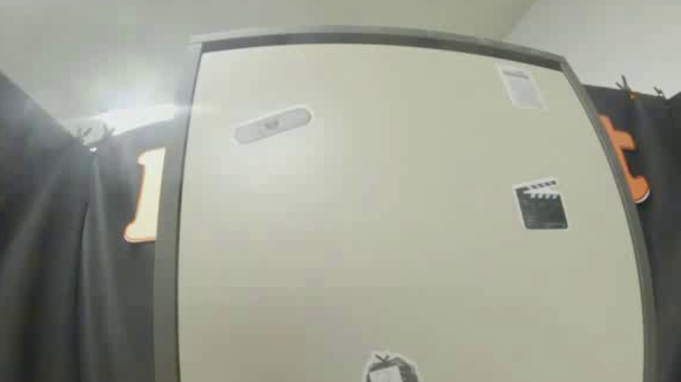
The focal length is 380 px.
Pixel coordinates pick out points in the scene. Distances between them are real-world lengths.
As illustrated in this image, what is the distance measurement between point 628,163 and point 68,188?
1272mm

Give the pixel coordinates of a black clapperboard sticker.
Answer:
[541,204]

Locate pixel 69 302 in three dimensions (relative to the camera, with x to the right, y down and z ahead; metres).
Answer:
(-0.639, 0.257, 0.708)

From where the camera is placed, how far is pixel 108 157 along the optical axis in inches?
35.98

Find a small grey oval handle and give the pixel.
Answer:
(272, 124)

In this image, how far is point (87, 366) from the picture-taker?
651 mm

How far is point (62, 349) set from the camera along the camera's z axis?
0.64 m

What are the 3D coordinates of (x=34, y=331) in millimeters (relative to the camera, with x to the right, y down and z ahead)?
(-657, 288, 578)

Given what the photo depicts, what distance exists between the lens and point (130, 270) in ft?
2.53

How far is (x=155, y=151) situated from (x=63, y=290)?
438 mm

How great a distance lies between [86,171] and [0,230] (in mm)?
362

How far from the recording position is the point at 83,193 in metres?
0.85

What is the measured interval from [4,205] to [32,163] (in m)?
0.13

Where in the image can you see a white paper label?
(521, 86)

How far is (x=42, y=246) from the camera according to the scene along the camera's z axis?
66.1 cm

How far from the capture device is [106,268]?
2.504ft

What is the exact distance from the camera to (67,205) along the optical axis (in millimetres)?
776
